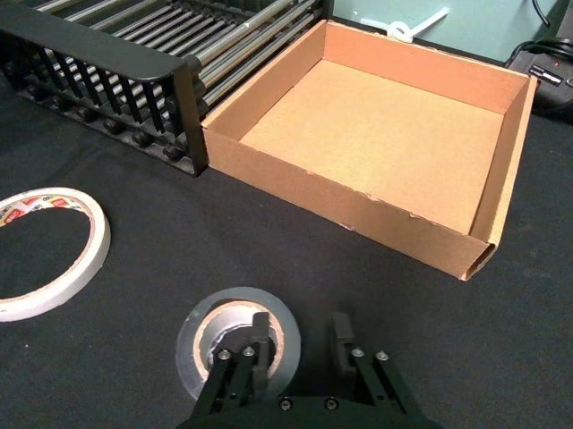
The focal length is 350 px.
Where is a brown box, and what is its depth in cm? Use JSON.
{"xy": [389, 138], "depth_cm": 29.9}
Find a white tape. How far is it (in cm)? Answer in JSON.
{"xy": [27, 306], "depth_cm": 19.2}
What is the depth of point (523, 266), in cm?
22.2
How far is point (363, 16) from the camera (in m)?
0.437
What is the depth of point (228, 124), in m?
0.268
